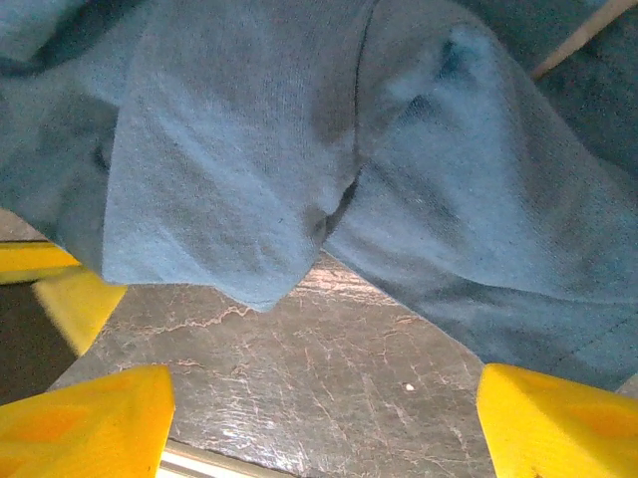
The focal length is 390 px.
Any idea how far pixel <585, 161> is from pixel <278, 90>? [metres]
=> 0.084 metres
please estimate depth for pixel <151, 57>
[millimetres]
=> 96 millimetres
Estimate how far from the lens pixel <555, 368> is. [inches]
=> 5.8 inches
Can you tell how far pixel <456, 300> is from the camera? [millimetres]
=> 154 millimetres
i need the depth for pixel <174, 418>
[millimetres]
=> 259 millimetres
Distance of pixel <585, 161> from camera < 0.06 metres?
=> Nope
